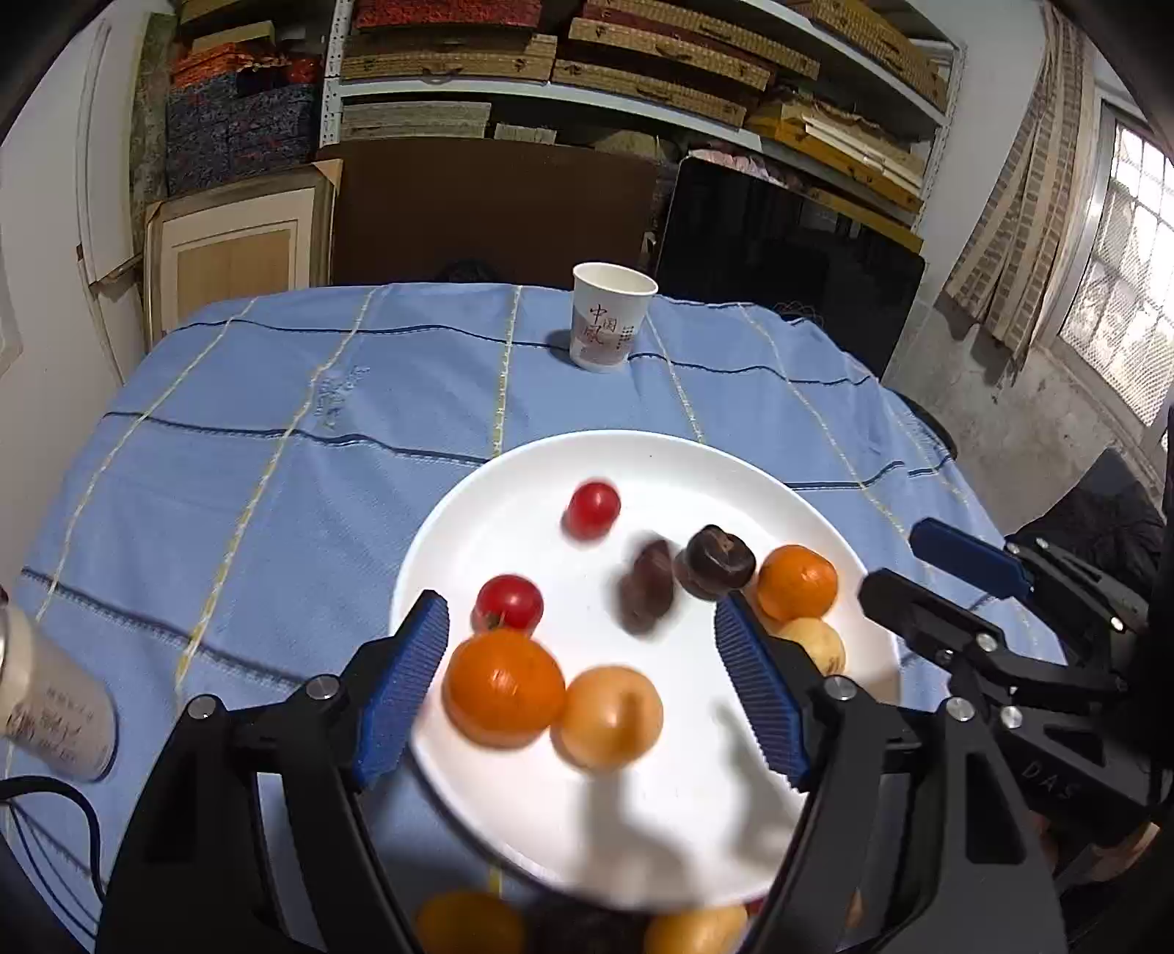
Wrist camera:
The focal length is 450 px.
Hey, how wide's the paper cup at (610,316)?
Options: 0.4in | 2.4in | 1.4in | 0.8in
2.4in
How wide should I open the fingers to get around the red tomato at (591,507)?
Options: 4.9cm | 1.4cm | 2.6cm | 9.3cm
2.6cm
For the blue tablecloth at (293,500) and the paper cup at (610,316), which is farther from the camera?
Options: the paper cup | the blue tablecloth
the paper cup
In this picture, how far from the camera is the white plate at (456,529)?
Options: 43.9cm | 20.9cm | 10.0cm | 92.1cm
20.9cm
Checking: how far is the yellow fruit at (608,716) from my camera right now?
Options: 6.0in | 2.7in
6.0in
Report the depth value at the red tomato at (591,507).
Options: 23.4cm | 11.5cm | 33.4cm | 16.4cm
23.4cm
